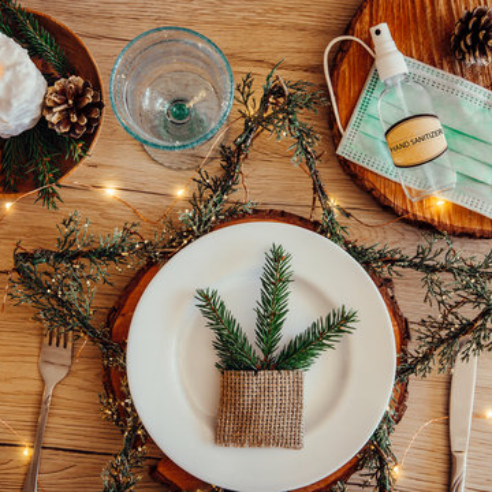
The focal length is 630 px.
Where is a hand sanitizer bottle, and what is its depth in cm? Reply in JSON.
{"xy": [410, 123], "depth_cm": 46.4}
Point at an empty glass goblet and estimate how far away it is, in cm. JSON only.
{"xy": [172, 93], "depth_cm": 48.3}
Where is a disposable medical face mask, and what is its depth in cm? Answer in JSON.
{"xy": [477, 151], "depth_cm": 49.0}
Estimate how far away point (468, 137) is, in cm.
49.1
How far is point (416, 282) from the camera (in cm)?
50.4
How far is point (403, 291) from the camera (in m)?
0.504
